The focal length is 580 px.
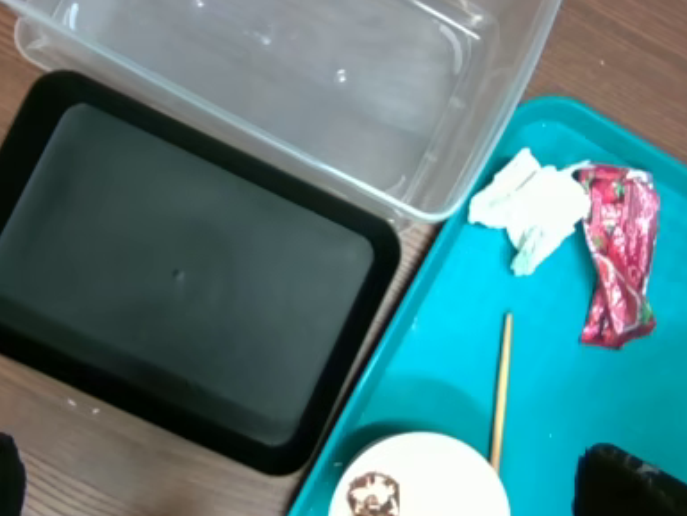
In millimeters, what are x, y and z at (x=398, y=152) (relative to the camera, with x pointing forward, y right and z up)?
(439, 41, 79)

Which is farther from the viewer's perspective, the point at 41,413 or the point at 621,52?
the point at 621,52

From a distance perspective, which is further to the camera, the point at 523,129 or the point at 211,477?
the point at 523,129

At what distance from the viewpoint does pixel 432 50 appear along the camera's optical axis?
1.466 ft

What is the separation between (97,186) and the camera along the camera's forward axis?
401 mm

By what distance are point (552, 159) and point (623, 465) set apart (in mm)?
402

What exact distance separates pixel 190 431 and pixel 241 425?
0.119 feet

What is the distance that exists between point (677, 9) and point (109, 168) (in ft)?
1.519

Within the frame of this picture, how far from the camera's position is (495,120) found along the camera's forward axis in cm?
34.4

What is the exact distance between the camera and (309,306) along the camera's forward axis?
0.420 metres

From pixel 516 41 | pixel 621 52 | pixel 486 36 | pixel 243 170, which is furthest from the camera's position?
pixel 621 52

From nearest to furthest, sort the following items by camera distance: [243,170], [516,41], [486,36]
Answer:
[516,41] → [243,170] → [486,36]

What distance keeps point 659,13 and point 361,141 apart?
26.8cm

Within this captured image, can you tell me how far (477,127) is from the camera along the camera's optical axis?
1.229 feet

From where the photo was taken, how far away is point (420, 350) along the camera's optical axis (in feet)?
1.413

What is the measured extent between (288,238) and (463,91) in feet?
0.566

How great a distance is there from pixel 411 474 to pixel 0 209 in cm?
33.8

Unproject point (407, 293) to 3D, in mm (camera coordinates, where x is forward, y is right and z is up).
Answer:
(421, 45, -26)

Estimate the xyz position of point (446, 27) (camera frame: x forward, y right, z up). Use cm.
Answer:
(44.8, 7.8, 17.5)

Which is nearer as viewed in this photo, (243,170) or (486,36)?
(243,170)

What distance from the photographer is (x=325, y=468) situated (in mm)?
410

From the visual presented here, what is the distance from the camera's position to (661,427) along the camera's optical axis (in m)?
0.457

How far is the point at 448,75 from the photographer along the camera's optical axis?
0.448 m
